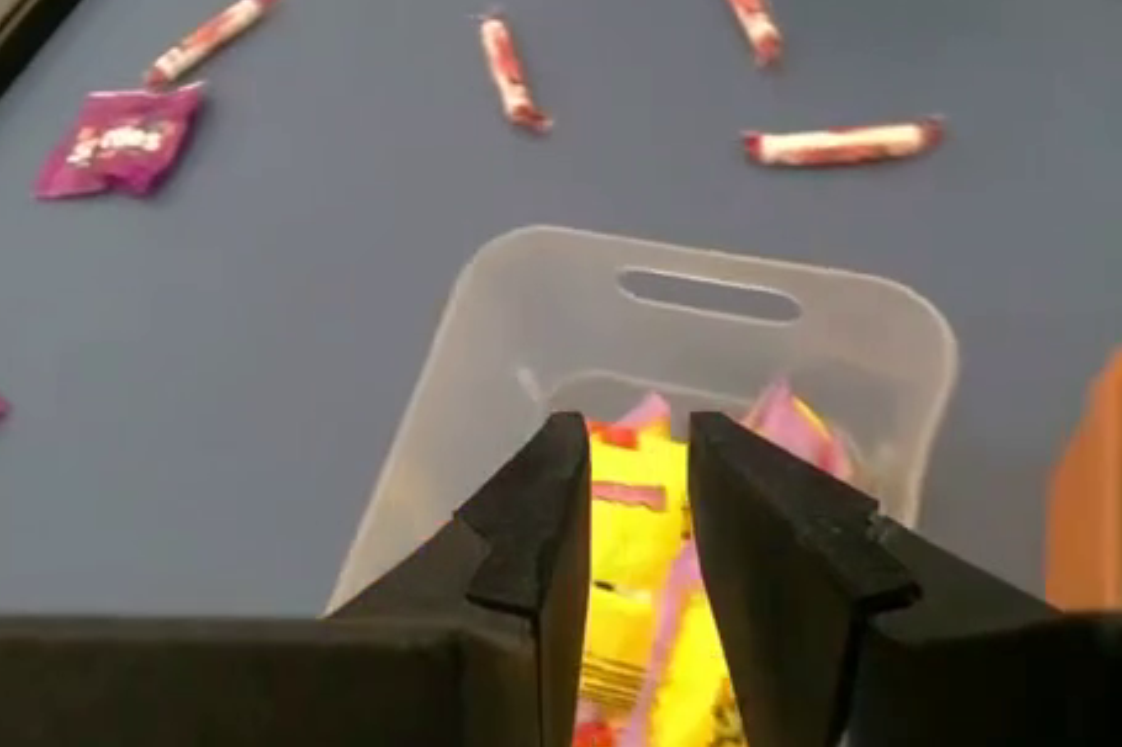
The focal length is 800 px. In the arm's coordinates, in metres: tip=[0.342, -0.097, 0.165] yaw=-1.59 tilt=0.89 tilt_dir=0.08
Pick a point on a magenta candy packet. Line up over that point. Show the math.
Magenta candy packet: at (122, 144)
Where the gripper would land: (656, 626)
Gap right in the picture ≈ -0.261 m
Gap up in the picture ≈ 0.249 m
Picture right, in the arm's axes = (cos(yaw), sin(yaw)) = (cos(-1.59), sin(-1.59)) = (-0.019, -1.000)
Picture up, in the arm's axes = (-sin(yaw), cos(yaw)) = (1.000, -0.019)
Move = gap right × picture right + gap up × picture up = -0.261 × (-0.019, -1.000) + 0.249 × (1.000, -0.019) = (0.254, 0.256) m
Target = tip + move = (0.342, -0.097) + (0.254, 0.256) = (0.596, 0.159) m
Length of the move = √(0.254² + 0.256²) = 0.361 m
Already lined up (within 0.02 m)? 0.361 ≥ 0.02, so no
